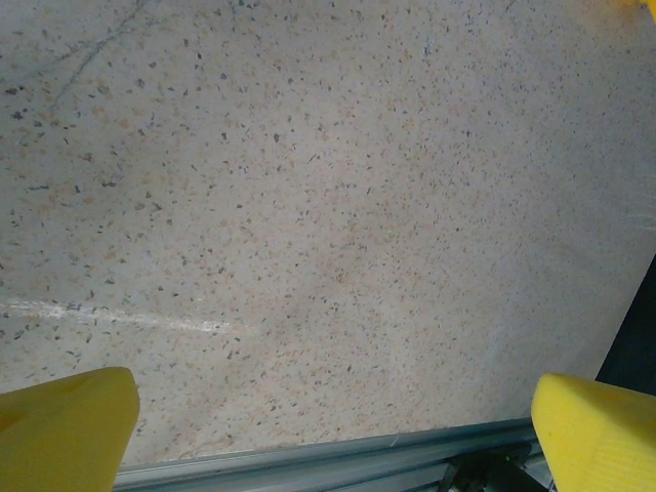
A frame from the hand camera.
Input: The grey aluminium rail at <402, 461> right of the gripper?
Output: yes
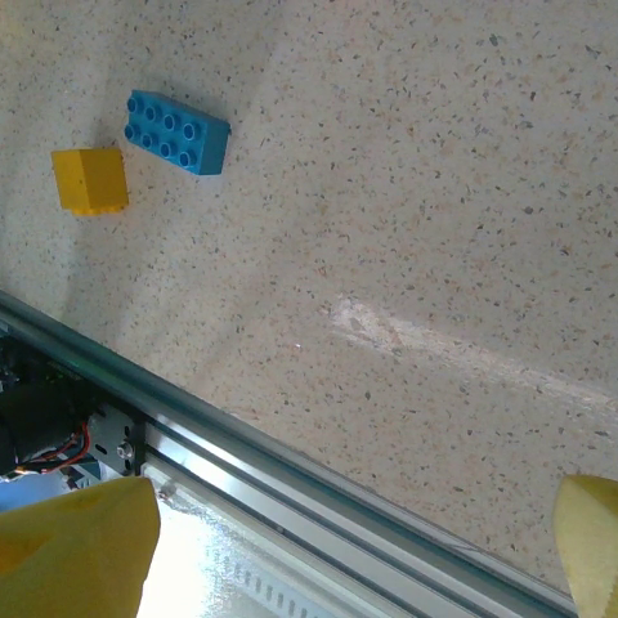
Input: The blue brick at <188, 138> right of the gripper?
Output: no
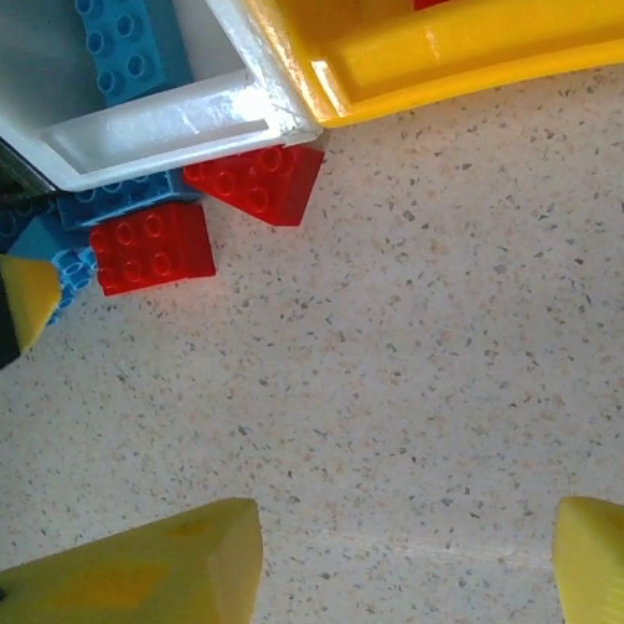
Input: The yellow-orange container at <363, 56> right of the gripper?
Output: no
